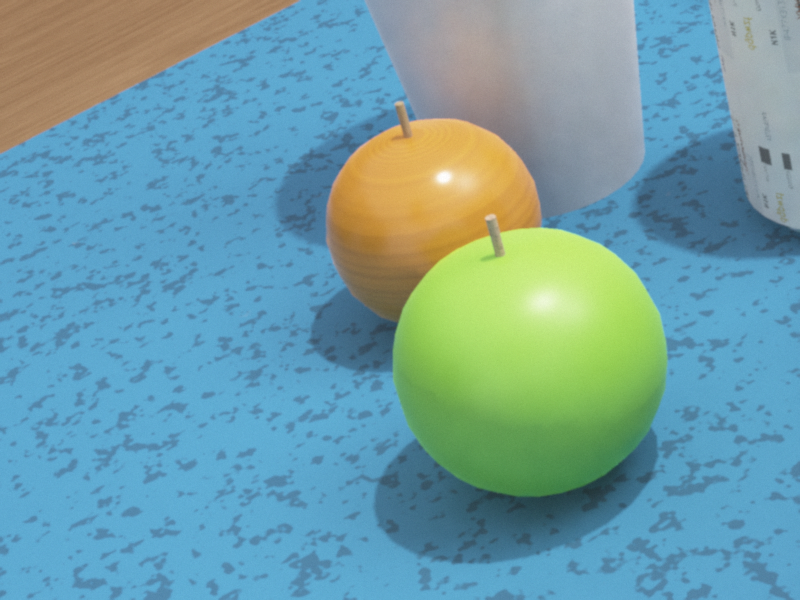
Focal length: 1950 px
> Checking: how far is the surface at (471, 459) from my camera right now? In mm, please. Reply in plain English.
The camera is 447 mm from the surface at (471, 459).
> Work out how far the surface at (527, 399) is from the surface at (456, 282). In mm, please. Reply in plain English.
Roughly 34 mm in a straight line.
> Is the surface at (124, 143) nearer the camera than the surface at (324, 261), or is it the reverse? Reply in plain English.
Looks like the surface at (324, 261).
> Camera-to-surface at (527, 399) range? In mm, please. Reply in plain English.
The camera is 435 mm from the surface at (527, 399).
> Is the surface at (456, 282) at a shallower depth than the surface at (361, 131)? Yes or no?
Yes
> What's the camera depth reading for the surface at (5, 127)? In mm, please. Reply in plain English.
It's roughly 2540 mm from the lens.
